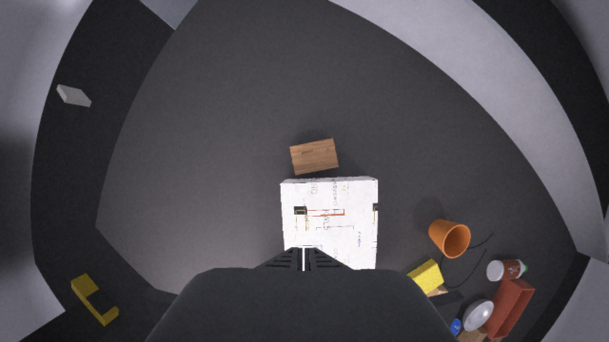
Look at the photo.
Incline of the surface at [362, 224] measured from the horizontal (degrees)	0 degrees
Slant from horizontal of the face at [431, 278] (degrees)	0 degrees
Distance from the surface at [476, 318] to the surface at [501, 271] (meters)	0.213m
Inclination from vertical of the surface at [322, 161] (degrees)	90 degrees
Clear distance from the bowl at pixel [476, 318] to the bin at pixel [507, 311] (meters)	0.033m
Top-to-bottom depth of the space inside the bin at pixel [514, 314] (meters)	0.090m
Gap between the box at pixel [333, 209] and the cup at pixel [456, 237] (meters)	0.148m
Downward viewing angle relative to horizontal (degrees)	85 degrees
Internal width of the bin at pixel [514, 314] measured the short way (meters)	0.097m
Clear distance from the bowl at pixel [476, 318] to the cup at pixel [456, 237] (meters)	0.277m
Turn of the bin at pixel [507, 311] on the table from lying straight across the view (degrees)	73 degrees
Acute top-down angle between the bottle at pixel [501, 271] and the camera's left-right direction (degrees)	10 degrees
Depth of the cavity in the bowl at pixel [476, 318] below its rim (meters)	0.043m
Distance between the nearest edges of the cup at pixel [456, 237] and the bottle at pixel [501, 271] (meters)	0.225m
